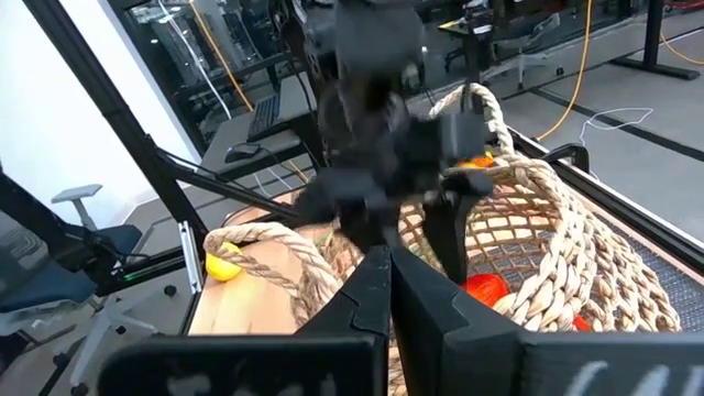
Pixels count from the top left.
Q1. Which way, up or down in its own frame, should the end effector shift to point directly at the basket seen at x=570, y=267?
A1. Down

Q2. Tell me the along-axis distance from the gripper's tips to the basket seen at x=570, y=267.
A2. Roughly 9.5 cm

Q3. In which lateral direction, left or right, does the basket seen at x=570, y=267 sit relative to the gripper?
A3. Right

